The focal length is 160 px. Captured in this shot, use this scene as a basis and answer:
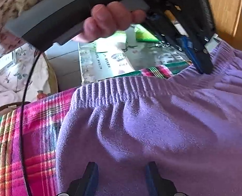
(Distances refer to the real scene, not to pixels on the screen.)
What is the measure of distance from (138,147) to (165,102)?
57mm

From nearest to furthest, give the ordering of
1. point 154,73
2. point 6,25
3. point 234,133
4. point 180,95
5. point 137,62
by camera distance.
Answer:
1. point 6,25
2. point 234,133
3. point 180,95
4. point 154,73
5. point 137,62

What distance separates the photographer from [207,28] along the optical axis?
0.454ft

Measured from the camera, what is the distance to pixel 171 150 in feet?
0.40

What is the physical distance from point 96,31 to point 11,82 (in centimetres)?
75.5

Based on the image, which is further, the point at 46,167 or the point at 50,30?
the point at 46,167

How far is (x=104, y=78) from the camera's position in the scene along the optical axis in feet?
1.37

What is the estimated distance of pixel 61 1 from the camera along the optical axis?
0.11 m

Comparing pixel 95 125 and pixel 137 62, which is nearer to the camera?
pixel 95 125

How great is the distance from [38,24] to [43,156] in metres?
0.12

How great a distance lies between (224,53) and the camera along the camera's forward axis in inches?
8.54

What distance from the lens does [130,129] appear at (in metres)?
0.14

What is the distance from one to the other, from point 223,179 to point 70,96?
194 millimetres

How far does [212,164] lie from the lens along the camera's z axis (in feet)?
0.37

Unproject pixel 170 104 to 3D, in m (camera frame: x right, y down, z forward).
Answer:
(0.049, 0.006, 0.156)

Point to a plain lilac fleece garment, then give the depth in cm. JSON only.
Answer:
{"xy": [216, 132], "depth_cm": 13.3}

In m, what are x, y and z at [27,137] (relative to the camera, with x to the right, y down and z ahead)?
(-0.110, 0.043, 0.162)

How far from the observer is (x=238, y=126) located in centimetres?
13.4
